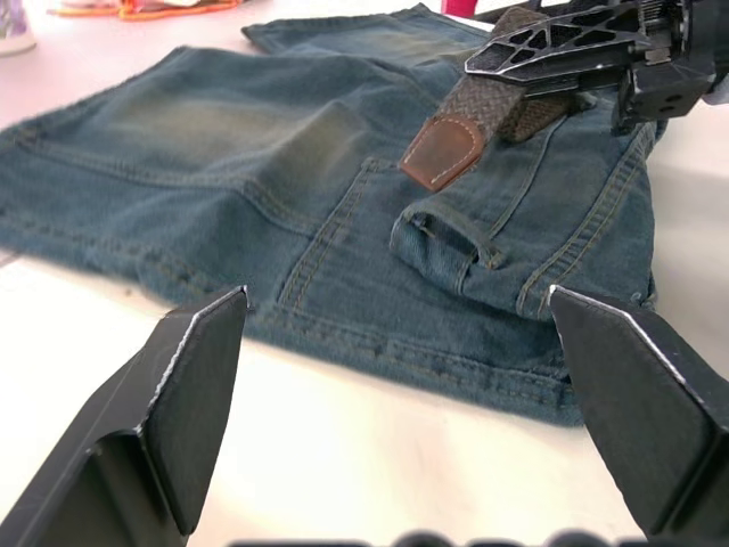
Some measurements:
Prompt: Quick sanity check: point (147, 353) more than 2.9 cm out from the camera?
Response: yes

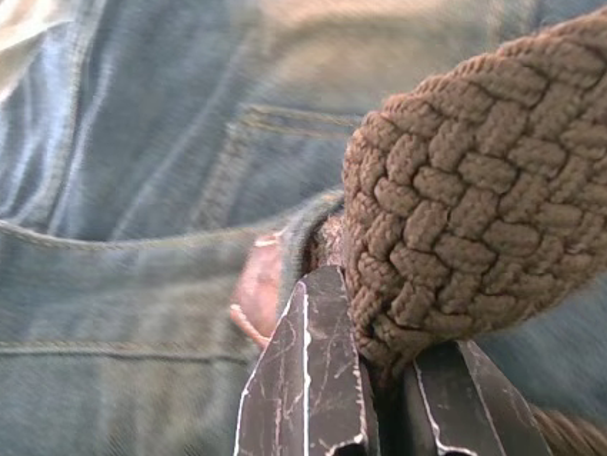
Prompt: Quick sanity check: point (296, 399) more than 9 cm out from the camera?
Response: no

